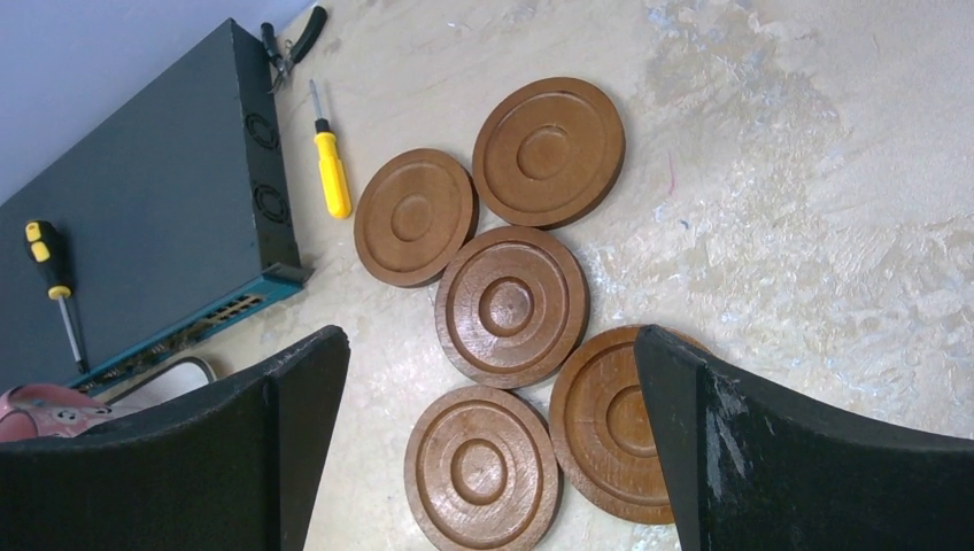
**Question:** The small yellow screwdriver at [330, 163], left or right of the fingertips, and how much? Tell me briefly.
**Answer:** Estimate: 140 millimeters left.

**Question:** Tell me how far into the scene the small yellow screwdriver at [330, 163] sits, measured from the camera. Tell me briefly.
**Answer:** Around 425 millimeters.

